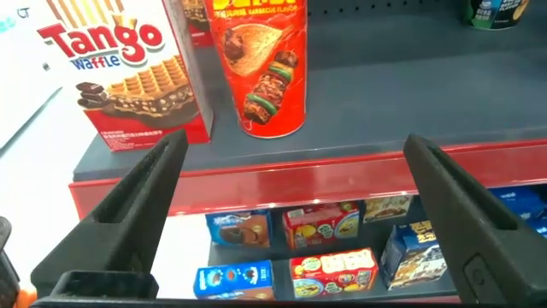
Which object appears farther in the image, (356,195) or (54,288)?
(356,195)

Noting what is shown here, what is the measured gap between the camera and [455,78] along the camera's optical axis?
29.4 cm

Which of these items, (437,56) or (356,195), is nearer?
(356,195)

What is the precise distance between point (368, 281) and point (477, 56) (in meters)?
0.395

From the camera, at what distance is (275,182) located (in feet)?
0.757

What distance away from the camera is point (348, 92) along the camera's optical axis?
28.7 centimetres

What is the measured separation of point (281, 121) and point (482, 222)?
175 mm

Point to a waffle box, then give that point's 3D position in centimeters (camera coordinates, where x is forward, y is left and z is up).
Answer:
(128,69), at (19.8, 10.4, 6.2)

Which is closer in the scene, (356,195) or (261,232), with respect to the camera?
(356,195)

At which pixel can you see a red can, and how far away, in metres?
(260, 63), 0.208 metres

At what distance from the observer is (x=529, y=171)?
23.0 centimetres

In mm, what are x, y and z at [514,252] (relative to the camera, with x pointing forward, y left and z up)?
(71, -61, -25)

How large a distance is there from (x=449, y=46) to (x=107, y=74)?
373mm

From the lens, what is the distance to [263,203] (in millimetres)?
240

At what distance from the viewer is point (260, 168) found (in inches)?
8.90

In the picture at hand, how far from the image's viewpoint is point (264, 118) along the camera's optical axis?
9.26 inches

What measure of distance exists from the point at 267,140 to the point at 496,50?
0.995 ft

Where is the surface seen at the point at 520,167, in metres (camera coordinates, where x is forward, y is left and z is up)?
(0.228, -0.203, -0.009)

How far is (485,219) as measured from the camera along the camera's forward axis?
8.1cm
